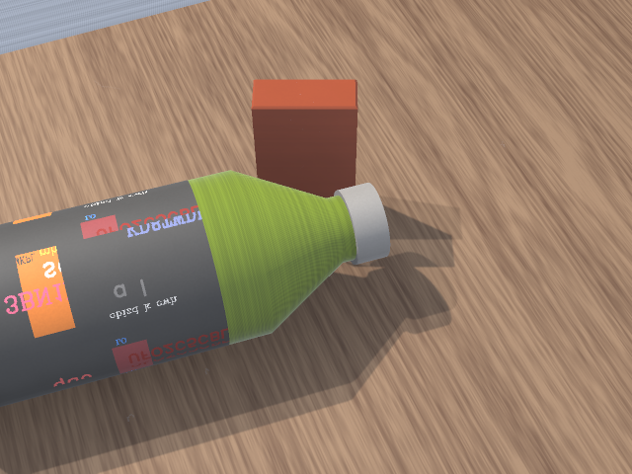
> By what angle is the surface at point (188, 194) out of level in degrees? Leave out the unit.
17
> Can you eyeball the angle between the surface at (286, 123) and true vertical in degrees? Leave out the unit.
0
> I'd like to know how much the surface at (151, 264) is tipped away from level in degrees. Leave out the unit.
28
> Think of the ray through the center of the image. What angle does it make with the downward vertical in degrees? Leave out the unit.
38
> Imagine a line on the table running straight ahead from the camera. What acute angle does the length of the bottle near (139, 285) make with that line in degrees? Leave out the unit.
73
